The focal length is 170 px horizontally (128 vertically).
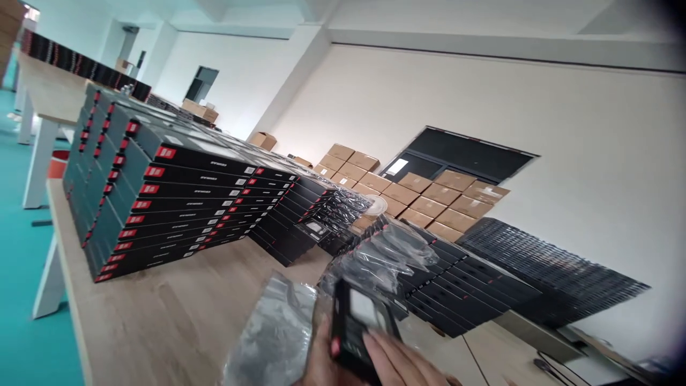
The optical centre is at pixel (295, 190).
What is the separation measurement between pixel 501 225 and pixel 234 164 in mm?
3151

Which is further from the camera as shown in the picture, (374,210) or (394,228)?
(374,210)

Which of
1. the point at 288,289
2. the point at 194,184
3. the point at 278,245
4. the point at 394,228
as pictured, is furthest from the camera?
the point at 278,245

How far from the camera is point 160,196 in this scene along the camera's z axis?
0.756 feet

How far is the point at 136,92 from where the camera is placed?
208.1 cm

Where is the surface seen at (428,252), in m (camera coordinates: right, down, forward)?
(0.290, 0.179, 0.372)

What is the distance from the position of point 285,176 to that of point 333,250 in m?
0.530

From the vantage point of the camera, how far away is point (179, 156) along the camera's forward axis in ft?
0.696

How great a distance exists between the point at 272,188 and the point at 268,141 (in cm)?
290.1

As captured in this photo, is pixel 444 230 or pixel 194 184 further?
pixel 444 230

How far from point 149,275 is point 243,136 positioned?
11.981ft

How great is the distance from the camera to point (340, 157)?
2373 millimetres

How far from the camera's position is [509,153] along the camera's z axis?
2088mm

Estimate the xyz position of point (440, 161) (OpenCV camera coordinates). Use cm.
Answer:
(200.2, -52.2, 236.0)

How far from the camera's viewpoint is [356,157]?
7.597ft

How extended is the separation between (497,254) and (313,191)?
108.64 inches

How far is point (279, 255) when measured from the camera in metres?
0.540

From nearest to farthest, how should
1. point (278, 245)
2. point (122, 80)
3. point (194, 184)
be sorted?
point (194, 184) < point (278, 245) < point (122, 80)

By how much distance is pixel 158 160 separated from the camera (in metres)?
0.198

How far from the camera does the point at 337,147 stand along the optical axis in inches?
94.02

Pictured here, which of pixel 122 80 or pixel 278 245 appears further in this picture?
pixel 122 80

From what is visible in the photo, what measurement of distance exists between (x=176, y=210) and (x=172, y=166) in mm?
104

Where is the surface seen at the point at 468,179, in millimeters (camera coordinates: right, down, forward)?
(1870, -148, 1847)
